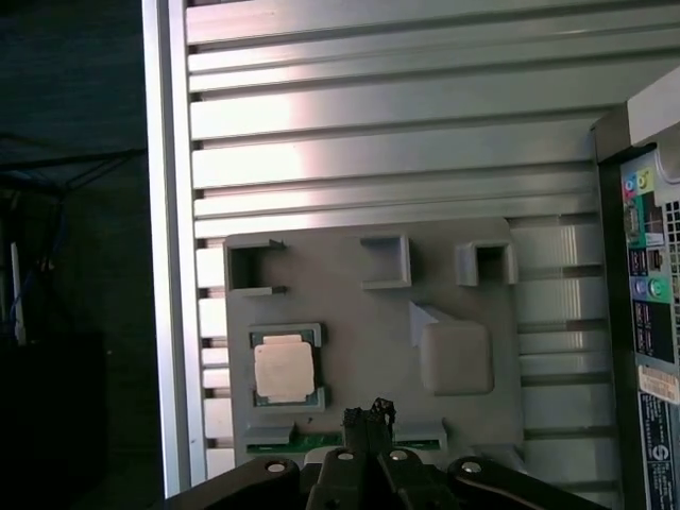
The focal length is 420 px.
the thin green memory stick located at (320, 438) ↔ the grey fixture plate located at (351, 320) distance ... 8.9 cm
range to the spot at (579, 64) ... 31.4 cm
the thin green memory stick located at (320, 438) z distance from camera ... 31.0 cm
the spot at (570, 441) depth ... 30.9 cm
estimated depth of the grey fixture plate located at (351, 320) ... 31.9 cm
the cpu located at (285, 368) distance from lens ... 30.7 cm
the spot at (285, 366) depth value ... 30.7 cm
